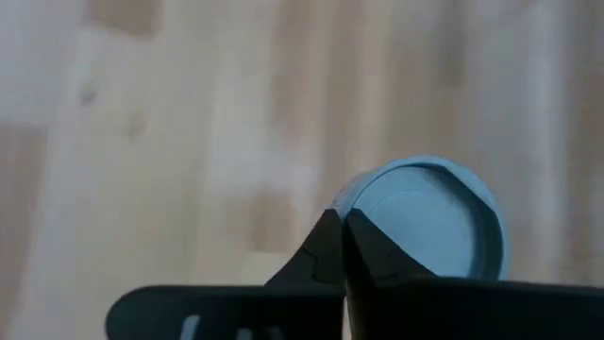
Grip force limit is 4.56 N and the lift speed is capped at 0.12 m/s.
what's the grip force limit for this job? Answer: 4.56 N
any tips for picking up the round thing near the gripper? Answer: Grip it gently by the rim or sides so it doesn't tip or slip.
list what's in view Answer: A light blue round cup-like object, dark gripper fingers, and a wooden surface.
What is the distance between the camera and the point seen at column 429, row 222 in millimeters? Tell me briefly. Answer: Looks like 124 mm.
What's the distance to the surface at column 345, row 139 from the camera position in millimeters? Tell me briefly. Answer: 261 mm from the camera.
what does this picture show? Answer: A wrist camera view of a dark gripper close to a pale blue round container-like object on a striped wood surface.
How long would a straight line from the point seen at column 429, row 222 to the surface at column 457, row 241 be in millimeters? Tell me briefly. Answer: Close to 15 mm.
